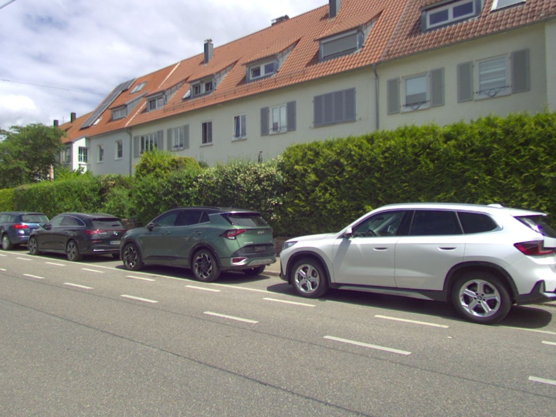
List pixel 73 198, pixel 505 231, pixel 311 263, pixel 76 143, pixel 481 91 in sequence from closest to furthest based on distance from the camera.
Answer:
pixel 505 231, pixel 311 263, pixel 481 91, pixel 73 198, pixel 76 143

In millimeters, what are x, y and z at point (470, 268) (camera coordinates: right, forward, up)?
(2697, 6436, -822)

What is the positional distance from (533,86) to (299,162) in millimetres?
9767

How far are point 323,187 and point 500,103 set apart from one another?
9157mm

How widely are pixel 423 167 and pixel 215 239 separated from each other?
507 cm

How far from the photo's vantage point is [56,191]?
21.4m

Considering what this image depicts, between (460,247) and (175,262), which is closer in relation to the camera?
(460,247)

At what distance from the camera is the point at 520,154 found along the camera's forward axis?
31.0 feet

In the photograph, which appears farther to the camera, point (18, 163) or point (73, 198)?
point (18, 163)

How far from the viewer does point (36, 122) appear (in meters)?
29.6

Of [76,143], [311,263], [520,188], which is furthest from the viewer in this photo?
[76,143]

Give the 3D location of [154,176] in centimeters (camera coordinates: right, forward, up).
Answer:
(-478, 1616, 121)

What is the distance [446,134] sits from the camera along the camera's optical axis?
10396mm

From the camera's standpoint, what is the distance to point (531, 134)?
30.5 feet

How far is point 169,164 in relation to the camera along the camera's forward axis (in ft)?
51.7

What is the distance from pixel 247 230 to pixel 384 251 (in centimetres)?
314

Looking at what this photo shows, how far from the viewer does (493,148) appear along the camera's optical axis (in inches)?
382

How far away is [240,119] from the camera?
24.9 metres

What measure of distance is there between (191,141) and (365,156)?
59.7ft

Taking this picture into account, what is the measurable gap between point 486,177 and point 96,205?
1945 centimetres

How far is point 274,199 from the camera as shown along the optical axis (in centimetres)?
1243

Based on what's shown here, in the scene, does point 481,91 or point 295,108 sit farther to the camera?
point 295,108

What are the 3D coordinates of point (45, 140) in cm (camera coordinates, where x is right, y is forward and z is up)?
(-1749, 3041, 498)
